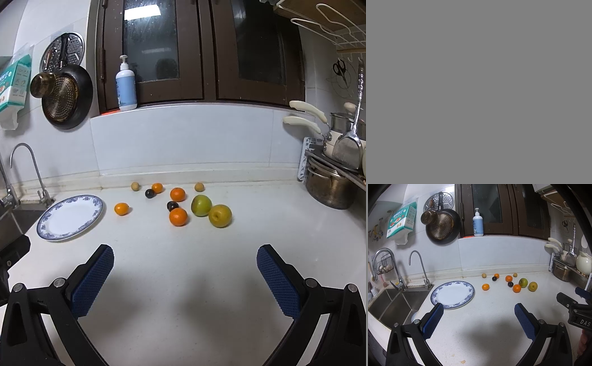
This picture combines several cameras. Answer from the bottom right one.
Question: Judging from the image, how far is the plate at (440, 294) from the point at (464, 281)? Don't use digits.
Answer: Six inches

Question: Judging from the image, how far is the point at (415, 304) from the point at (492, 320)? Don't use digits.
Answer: Twenty-four inches

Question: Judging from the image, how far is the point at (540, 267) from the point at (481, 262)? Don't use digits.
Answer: Eighteen inches

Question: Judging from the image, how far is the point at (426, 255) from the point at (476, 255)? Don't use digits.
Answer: Thirteen inches

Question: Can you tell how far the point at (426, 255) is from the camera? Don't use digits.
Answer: Nineteen inches

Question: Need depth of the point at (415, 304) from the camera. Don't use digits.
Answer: Twenty inches

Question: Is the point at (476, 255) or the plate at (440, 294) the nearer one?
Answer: The plate at (440, 294)

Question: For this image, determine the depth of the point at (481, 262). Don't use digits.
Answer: Twenty-one inches

